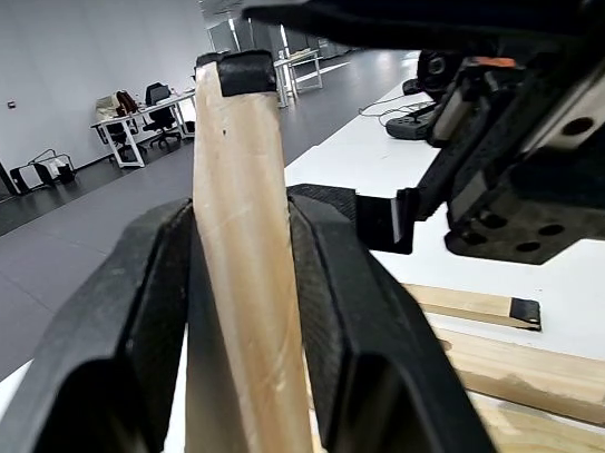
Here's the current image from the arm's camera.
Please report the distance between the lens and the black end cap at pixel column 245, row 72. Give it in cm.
10.1 cm.
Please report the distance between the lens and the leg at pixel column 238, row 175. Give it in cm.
9.5 cm.
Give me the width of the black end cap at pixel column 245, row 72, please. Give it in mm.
17 mm.
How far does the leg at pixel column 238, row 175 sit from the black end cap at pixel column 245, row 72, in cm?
3.2 cm.
